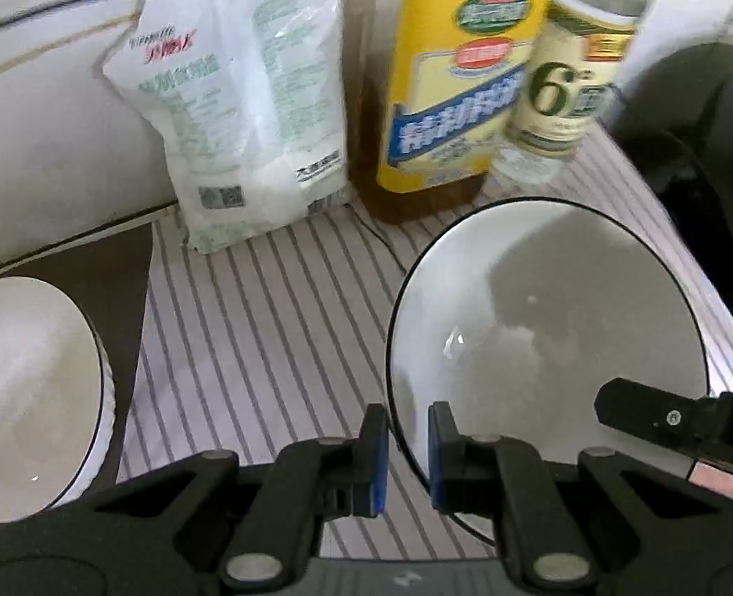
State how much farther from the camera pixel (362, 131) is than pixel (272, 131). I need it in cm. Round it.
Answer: Measured from the camera, pixel (362, 131) sits behind pixel (272, 131) by 4 centimeters.
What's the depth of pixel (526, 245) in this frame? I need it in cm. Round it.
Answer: Relative to the camera, pixel (526, 245) sits at a depth of 20 centimeters.
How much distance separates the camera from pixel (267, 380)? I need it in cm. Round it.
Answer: In this image, the depth of pixel (267, 380) is roughly 26 centimeters.
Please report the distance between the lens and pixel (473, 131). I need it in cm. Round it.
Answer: From the lens, pixel (473, 131) is about 26 centimeters away.
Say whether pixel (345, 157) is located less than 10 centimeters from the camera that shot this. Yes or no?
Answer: no
